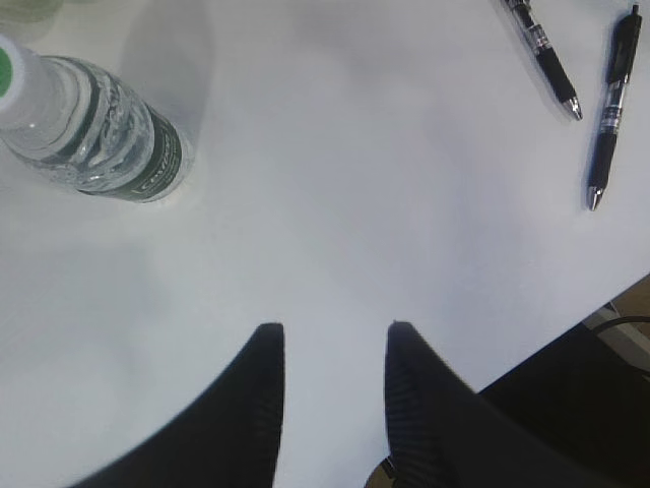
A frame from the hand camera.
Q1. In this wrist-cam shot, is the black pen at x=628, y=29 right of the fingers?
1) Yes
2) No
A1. 1) Yes

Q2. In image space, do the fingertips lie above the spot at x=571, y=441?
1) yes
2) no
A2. 1) yes

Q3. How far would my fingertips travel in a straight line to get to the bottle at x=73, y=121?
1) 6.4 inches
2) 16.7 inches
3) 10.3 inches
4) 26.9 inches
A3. 1) 6.4 inches

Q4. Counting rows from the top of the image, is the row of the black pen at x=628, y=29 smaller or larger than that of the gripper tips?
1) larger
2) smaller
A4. 2) smaller

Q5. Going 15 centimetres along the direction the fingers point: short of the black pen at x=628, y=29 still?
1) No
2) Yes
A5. 2) Yes

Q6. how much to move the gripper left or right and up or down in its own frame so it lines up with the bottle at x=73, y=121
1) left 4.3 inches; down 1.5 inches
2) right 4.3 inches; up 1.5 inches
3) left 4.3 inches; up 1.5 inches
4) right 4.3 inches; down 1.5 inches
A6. 3) left 4.3 inches; up 1.5 inches

